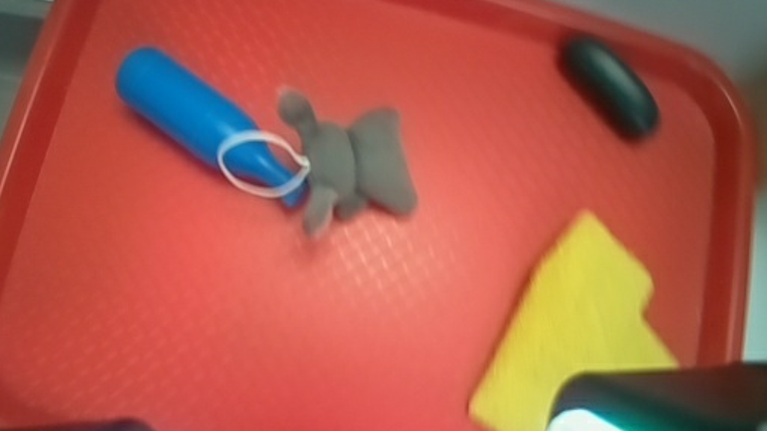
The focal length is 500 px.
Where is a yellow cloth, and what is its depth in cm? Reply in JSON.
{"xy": [577, 323], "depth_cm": 24.8}
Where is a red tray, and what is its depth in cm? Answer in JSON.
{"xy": [306, 372], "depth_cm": 25.1}
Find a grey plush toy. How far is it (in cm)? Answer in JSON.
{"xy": [359, 168], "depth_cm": 23.9}
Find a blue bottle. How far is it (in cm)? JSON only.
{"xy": [155, 85], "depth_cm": 23.3}
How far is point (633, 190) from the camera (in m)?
0.281
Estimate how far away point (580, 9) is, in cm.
28.3
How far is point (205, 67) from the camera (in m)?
0.267
